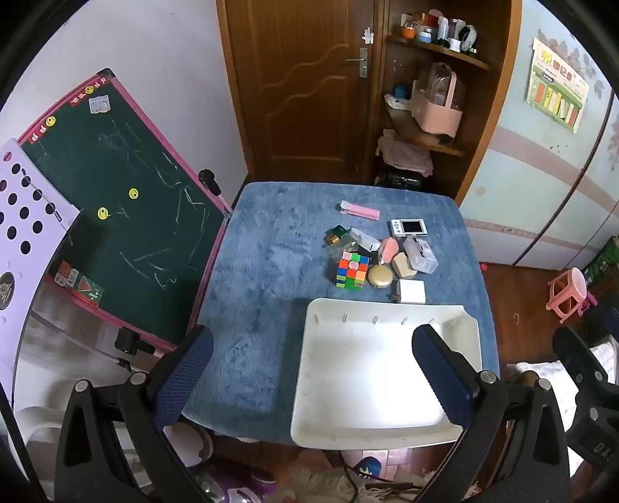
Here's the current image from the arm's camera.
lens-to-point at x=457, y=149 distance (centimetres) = 77
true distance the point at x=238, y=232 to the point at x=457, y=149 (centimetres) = 90
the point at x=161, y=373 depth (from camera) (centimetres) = 7
